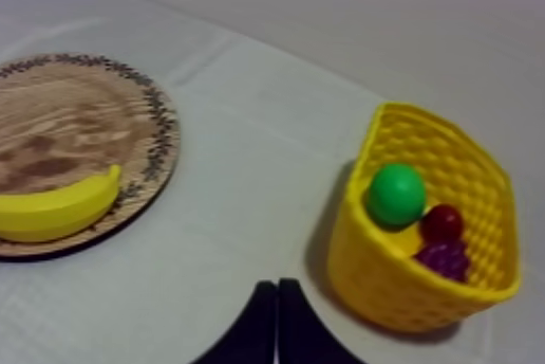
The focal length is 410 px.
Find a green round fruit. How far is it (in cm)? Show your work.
Pixel: (396, 194)
Edges: (395, 163), (395, 229)
Apparent size = 229 - 163 = 66 px
Actual size ≈ 6.9 cm
Distance = focal length * actual size / apparent size = 410 * 6.9 / 66 = 42.9 cm
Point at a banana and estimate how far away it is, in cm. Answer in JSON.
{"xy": [45, 207], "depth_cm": 27.4}
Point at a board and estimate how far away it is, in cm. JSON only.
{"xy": [43, 115], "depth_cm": 38.1}
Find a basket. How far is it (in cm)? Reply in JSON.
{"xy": [424, 279], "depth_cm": 27.5}
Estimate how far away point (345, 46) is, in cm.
59.3
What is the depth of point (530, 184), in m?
0.610
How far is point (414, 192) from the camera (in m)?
0.413
